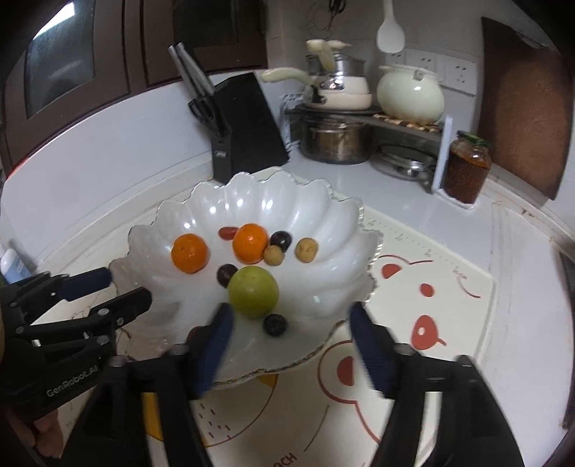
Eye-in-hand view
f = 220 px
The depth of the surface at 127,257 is twenty-one centimetres.
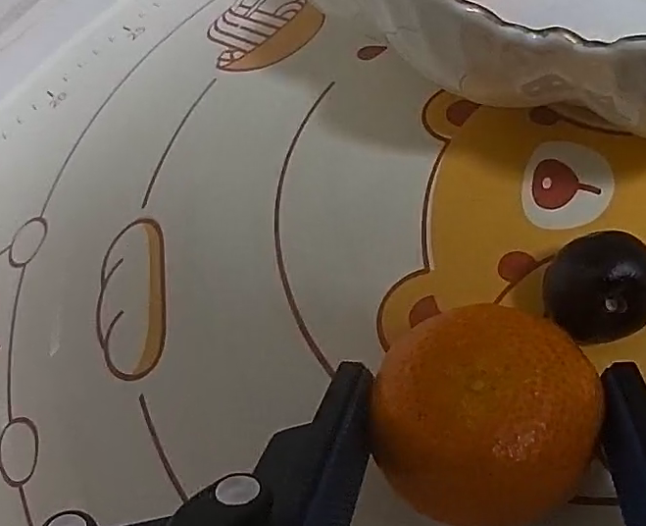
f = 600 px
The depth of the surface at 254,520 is eight centimetres.
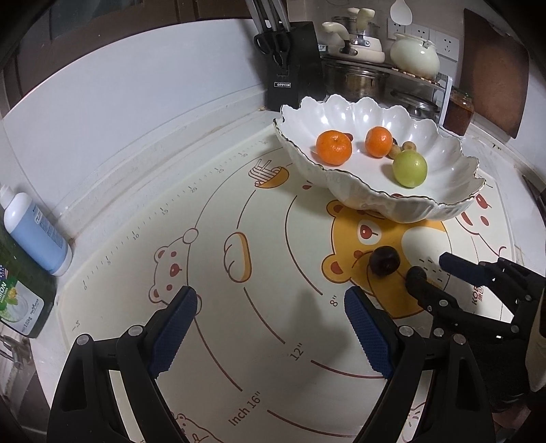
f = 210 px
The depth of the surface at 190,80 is thirty centimetres.
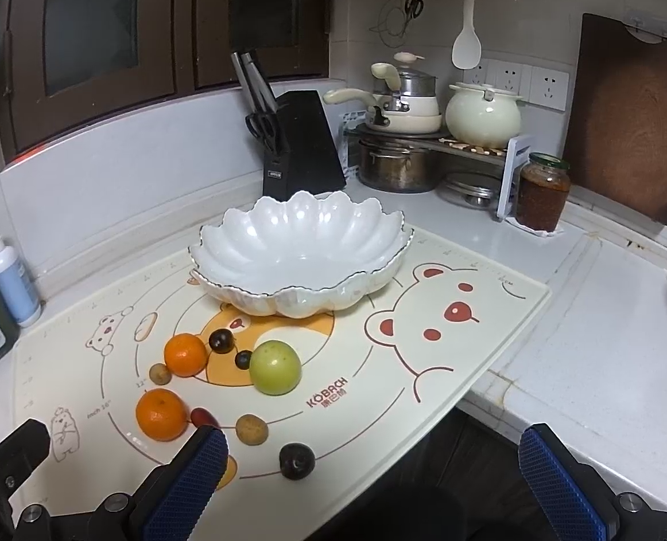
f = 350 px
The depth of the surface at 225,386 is thirty-two centimetres.
